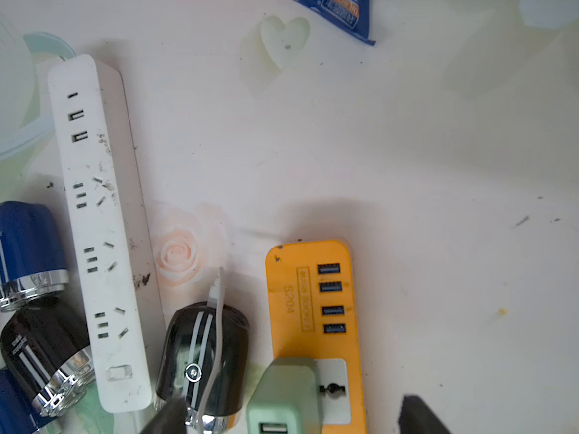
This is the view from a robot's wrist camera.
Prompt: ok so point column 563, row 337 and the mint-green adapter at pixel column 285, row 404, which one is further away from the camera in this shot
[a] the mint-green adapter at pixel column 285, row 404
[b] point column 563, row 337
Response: [b] point column 563, row 337

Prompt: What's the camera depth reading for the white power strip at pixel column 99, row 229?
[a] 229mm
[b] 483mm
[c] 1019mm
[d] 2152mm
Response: [a] 229mm

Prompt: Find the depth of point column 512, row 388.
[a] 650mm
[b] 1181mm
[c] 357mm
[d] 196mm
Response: [d] 196mm

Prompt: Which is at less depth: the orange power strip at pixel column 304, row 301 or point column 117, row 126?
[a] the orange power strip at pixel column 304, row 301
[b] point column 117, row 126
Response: [a] the orange power strip at pixel column 304, row 301

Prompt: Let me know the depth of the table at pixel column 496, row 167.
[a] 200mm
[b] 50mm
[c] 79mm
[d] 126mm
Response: [a] 200mm

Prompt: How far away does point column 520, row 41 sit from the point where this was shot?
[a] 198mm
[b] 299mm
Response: [a] 198mm

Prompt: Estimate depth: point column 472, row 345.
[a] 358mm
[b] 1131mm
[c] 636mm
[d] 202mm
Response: [d] 202mm

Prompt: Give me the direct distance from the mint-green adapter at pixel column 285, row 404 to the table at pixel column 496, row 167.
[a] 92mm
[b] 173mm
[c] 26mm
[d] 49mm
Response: [b] 173mm

